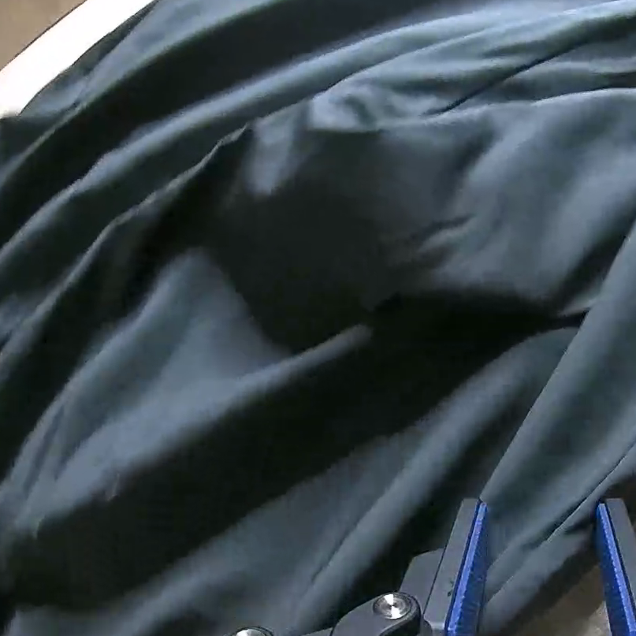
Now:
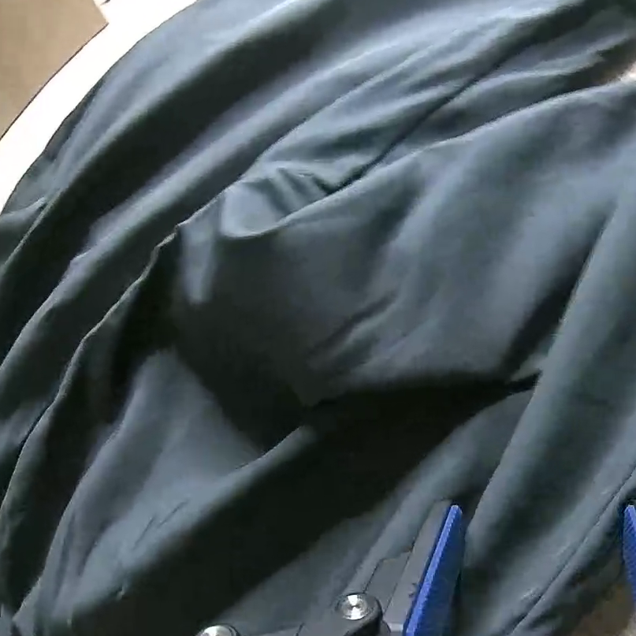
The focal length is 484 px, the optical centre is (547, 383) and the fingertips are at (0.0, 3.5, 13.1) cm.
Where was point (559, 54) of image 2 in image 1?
[609, 56]
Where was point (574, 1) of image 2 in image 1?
[626, 14]
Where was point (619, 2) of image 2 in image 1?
out of view
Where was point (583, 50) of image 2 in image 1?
[630, 57]
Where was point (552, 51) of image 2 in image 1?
[605, 52]
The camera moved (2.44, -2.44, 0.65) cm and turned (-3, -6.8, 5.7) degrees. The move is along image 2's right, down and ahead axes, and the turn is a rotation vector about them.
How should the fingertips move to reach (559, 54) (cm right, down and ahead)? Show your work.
Same point in image 1: (609, 56)
Lens distortion: noticeable, but triangulation still works here
With the camera's turn undone = (609, 56) rotated by (3, 6.8, -5.7) degrees = (636, 3)
Disparity in x = 636 - 559 = 77 px
Pixels from centre = 636 - 547 = 89 px
Depth = (focal length * move right - pixels from centre * move ahead) / disparity = (484 * 2.44 - 89 * 0.65) / 77 = (1180.96 - 57.85) / 77 = 1123.11 / 77 = 14.6 cm
Right of the camera ~ 0.4 cm
Down from the camera ~ -11.9 cm
From the fingertips = (right, down, depth) - fingertips = (0.4, -11.9, 14.6) - (0.0, 3.5, 13.1) = (0.4, -15.4, 1.5) cm
Would closing now pinch that exact spot? no
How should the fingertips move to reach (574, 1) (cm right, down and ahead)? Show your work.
Same point in image 1: (626, 14)
Lens distortion: too large to triangulate
Estimated depth ~ 13.6 cm
Right of the camera ~ 1.0 cm
Down from the camera ~ -14.0 cm
From the fingertips = (right, down, depth) - fingertips = (1.0, -14.0, 13.6) - (0.0, 3.5, 13.1) = (1.0, -17.5, 0.5) cm
Would closing now pinch that exact spot? no
